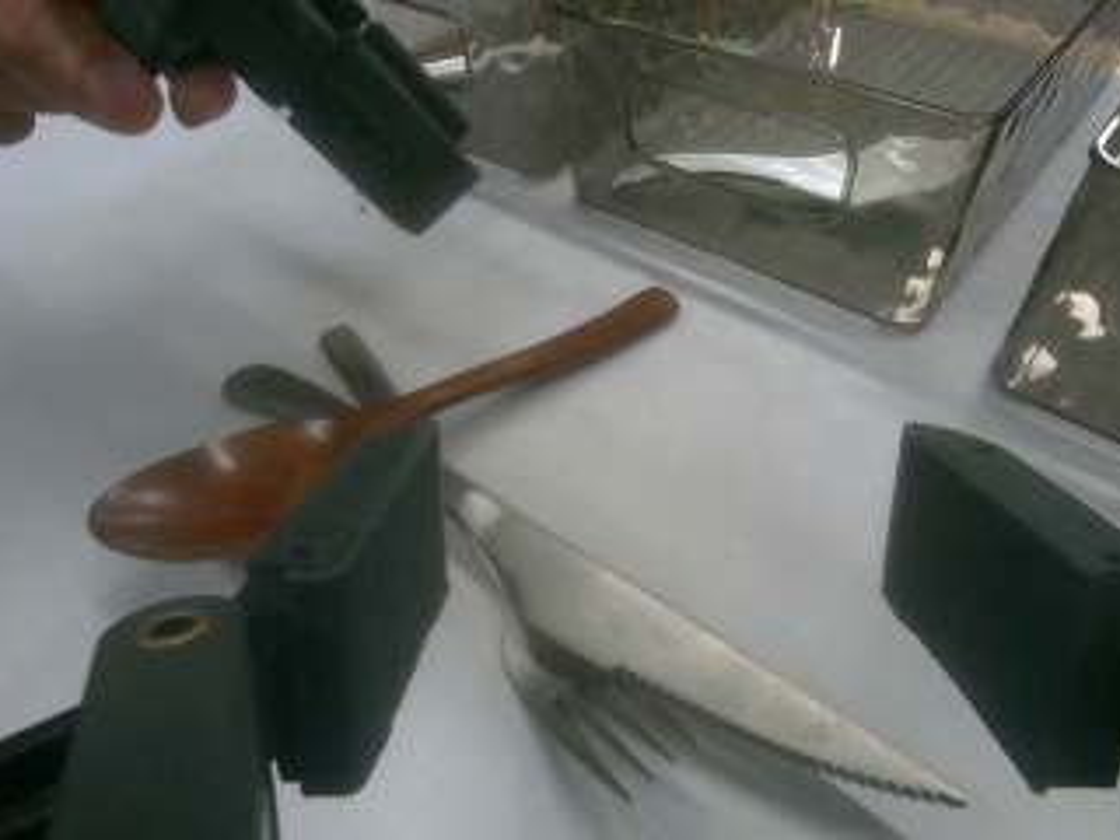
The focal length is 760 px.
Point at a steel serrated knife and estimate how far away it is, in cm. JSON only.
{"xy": [586, 603], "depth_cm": 17.7}
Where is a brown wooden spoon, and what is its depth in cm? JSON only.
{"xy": [204, 502], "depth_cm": 18.5}
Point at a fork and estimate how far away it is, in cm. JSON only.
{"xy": [575, 698], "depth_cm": 17.3}
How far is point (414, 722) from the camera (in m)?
0.175
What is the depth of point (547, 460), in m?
0.226
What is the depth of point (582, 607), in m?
0.177
